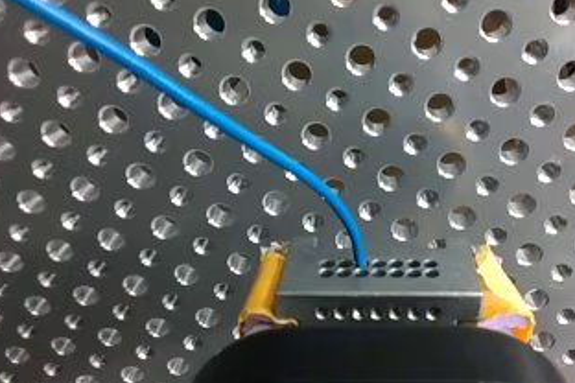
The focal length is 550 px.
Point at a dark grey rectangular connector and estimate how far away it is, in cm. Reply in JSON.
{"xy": [417, 288], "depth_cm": 11.1}
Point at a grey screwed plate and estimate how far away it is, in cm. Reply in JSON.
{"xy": [509, 91], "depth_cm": 17.6}
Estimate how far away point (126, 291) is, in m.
0.205
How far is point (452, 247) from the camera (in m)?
0.124
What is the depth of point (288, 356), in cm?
8.0
